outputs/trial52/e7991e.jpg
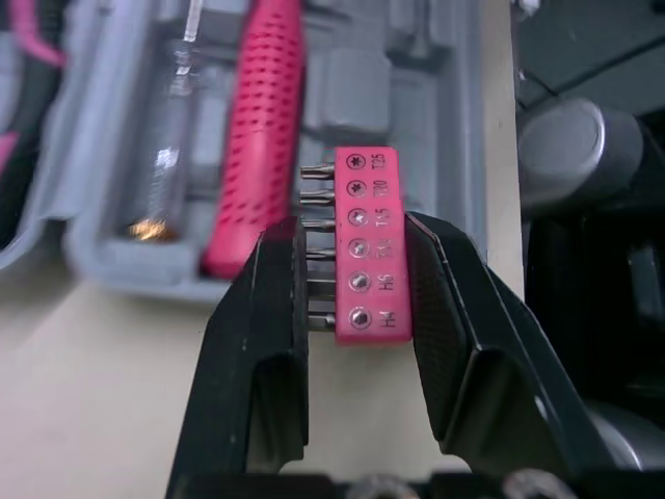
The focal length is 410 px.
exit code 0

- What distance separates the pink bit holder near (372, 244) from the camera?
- Estimated at 3.6 in.
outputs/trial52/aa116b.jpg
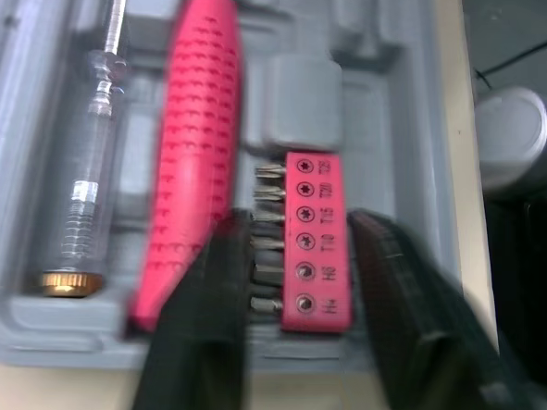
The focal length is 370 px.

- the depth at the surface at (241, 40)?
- Roughly 4.7 in from the viewpoint.
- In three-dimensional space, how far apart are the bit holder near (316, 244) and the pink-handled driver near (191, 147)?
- Best guess: 1.6 in.
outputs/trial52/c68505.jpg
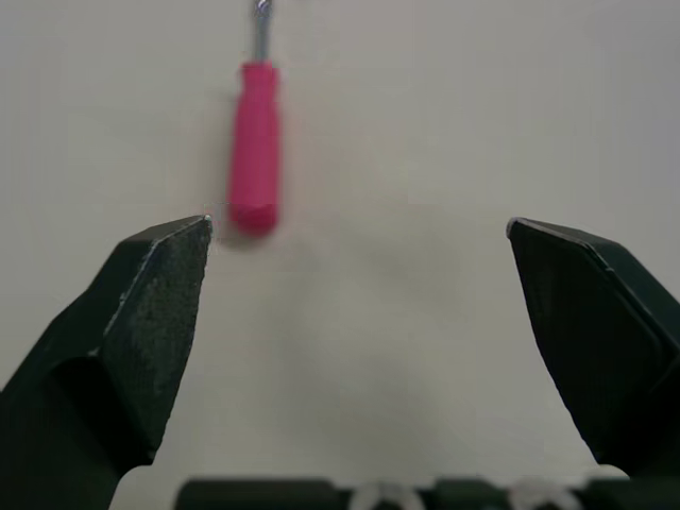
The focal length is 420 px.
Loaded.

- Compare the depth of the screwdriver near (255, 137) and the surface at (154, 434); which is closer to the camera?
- Closer: the surface at (154, 434)
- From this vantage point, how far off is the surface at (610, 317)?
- Roughly 2.5 in from the viewpoint.
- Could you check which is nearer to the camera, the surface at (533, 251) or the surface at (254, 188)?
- The surface at (533, 251), by the look of it.
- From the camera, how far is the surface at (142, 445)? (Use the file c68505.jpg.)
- The camera is 2.5 in from the surface at (142, 445).
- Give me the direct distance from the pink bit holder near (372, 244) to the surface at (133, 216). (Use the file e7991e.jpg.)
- Around 3.3 in.
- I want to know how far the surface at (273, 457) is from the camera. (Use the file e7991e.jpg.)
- The depth is 2.5 in.
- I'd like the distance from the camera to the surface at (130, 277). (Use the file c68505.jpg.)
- The surface at (130, 277) sits about 2.5 in away.
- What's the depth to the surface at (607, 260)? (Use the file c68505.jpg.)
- That's 2.6 in.
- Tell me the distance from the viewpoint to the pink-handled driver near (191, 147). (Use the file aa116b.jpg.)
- 3.8 in, roughly.
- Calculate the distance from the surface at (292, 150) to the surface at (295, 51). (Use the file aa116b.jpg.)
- Estimated: 1.6 in.
